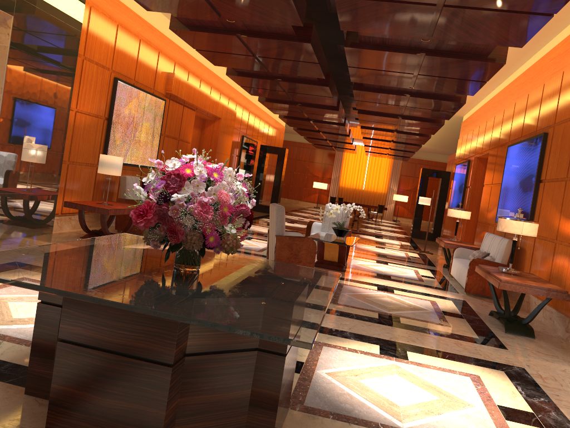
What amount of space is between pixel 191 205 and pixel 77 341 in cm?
78

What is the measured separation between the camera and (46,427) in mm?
2087

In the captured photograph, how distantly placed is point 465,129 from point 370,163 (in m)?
14.3

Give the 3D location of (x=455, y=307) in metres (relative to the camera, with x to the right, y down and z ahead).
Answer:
(2.23, 1.49, 6.46)

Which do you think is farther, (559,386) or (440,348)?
(440,348)

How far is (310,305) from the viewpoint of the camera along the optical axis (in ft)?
7.50

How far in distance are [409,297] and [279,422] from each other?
4553 mm

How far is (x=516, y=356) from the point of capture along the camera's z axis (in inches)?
182

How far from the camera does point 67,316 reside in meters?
2.07

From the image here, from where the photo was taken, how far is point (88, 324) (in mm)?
2054

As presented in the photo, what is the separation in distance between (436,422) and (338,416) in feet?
2.04

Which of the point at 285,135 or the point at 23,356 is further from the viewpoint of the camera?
the point at 285,135

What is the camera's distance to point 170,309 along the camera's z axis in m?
1.89

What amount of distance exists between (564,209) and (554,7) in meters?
2.65

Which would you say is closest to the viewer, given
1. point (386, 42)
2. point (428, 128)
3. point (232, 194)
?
point (232, 194)

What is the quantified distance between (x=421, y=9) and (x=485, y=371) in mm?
3562

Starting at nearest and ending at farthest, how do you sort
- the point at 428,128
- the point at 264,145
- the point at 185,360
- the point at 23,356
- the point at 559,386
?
the point at 185,360 → the point at 23,356 → the point at 559,386 → the point at 428,128 → the point at 264,145

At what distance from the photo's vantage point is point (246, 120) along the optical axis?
54.8ft

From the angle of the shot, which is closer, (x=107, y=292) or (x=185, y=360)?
(x=107, y=292)

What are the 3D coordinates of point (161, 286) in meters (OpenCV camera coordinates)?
(-0.56, 0.41, 2.22)

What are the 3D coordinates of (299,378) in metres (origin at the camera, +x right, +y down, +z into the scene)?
(0.10, 1.24, 3.33)

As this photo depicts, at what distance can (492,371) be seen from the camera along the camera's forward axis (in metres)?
4.10

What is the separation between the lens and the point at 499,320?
6.10m
